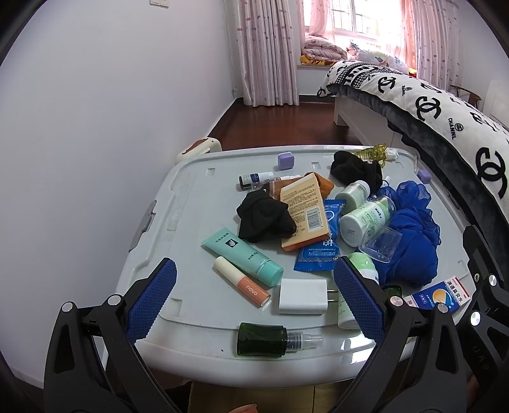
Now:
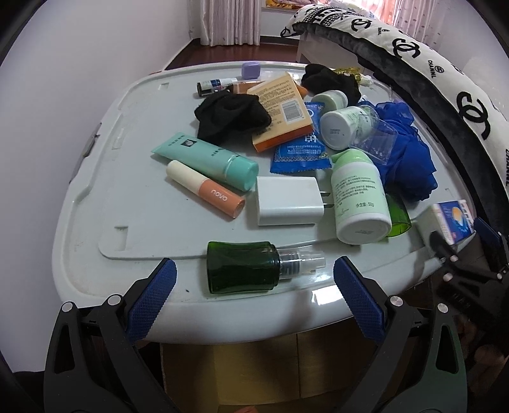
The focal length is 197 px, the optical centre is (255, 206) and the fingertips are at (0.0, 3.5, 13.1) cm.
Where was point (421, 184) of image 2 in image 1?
[418, 276]
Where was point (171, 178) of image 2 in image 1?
[217, 269]
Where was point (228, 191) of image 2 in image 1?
[259, 287]
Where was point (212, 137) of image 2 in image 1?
[250, 237]
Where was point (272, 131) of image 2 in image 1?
[297, 237]
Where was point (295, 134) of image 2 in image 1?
[315, 240]
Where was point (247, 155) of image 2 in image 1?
[277, 254]
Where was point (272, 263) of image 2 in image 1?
[282, 341]
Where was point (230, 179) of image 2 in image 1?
[261, 277]
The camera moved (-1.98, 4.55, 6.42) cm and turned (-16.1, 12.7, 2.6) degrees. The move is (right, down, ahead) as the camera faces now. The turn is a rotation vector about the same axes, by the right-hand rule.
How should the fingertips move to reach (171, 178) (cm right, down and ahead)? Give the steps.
Match in image 1: (217, 269)
Lens distortion: too large to triangulate
Depth ≈ 18.2 cm
Right of the camera ≈ -8.4 cm
Down from the camera ≈ -2.8 cm
Offset = (right, down, depth) - fingertips = (-8.4, -2.8, 18.2) - (0.0, 3.5, 13.1) = (-8.4, -6.3, 5.1) cm
Between the fingers? no
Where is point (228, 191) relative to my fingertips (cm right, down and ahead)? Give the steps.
Match in image 1: (259, 287)
Lens distortion: too large to triangulate
Depth ≈ 16.4 cm
Right of the camera = (x - centre x) * depth / focal length = (228 - 255) * 16.4 / 197 = -2.2 cm
Down from the camera = (y - centre y) * depth / focal length = (191 - 206) * 16.4 / 197 = -1.2 cm
Offset = (right, down, depth) - fingertips = (-2.2, -1.2, 16.4) - (0.0, 3.5, 13.1) = (-2.2, -4.7, 3.3) cm
Between the fingers? no
